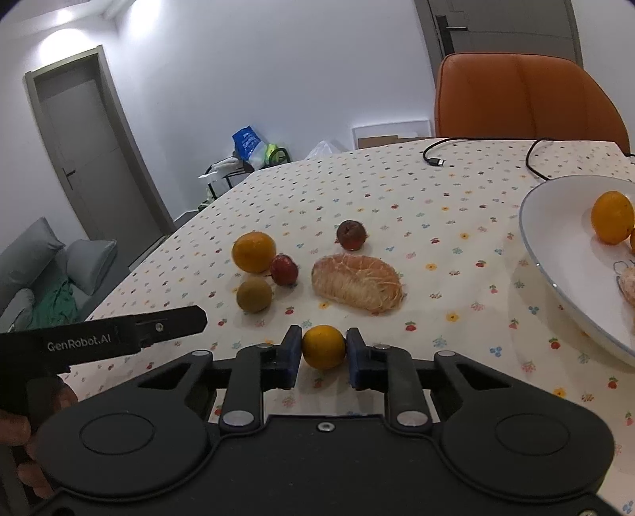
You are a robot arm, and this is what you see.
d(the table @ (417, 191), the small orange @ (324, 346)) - 23 cm.
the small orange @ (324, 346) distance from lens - 13 cm.
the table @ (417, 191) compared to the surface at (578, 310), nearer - The surface at (578, 310).
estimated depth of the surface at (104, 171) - 195 cm.
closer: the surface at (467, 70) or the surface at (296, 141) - The surface at (467, 70).
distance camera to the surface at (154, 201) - 237 cm.
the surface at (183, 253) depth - 35 cm.
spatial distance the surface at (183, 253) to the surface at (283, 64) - 164 cm.
